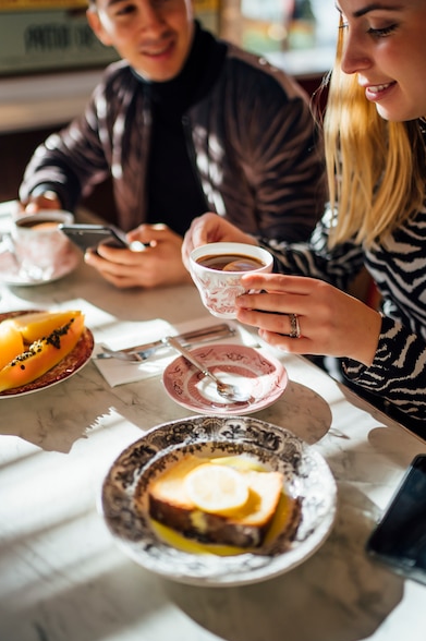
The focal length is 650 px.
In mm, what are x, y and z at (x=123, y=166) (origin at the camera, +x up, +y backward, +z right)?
(529, -2239, -307)

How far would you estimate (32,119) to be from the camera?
3.13 meters

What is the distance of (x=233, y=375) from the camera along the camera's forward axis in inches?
47.2

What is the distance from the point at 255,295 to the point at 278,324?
0.07 metres

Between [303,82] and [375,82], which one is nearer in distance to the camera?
[375,82]

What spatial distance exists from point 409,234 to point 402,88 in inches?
12.8

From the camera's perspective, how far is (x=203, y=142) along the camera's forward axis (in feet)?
6.79

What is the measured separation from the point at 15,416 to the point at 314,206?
1141mm

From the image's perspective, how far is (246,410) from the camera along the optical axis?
3.48 ft

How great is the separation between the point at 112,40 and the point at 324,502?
166 centimetres

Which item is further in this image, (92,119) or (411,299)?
(92,119)

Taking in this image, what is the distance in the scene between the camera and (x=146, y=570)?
811 mm

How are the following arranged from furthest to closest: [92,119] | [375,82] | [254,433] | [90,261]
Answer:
[92,119] → [90,261] → [375,82] → [254,433]

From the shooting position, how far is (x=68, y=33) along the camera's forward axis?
3071mm

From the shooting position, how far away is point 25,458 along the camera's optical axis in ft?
3.28

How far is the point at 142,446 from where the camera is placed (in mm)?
935

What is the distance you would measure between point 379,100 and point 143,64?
1.01 metres

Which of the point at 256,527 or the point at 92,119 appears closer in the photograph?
the point at 256,527

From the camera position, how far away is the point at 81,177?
229 cm

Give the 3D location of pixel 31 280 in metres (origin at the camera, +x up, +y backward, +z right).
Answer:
(0.09, -1.55, -0.43)

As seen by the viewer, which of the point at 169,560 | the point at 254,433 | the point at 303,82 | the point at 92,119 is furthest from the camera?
the point at 303,82

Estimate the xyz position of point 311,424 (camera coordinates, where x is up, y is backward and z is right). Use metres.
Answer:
(-0.17, -1.07, 0.16)

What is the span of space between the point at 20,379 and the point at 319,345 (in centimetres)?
52
